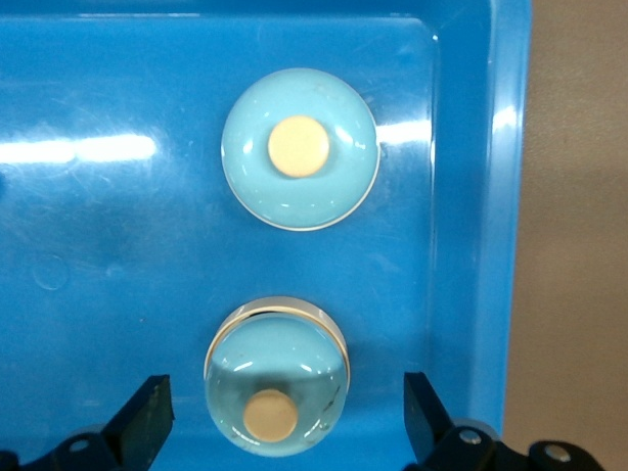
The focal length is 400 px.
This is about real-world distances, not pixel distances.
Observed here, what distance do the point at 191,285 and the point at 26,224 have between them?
3.09 inches

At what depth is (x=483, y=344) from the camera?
0.154 meters

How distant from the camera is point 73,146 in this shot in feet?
0.559

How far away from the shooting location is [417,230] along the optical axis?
0.176m

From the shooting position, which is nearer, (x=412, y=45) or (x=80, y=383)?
(x=412, y=45)

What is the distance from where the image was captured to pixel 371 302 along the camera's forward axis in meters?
0.182

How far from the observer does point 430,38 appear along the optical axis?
164 mm

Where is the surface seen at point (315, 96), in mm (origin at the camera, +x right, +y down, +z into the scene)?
(1, -47, 134)

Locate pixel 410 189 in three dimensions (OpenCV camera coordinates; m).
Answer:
(0.042, -0.020, 0.174)

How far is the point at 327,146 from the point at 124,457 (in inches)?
4.38

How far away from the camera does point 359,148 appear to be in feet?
0.460

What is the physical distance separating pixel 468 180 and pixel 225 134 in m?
0.094

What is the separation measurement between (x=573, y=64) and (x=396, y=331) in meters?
0.140

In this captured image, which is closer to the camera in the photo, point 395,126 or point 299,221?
point 299,221

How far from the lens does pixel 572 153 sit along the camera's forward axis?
0.175 m

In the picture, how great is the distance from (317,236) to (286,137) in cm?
5.9

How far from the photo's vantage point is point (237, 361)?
0.151 m

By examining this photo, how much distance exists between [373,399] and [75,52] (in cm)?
20.4

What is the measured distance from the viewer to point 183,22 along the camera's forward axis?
16.3 cm

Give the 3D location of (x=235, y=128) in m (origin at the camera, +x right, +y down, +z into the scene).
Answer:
(-0.028, -0.038, 0.140)
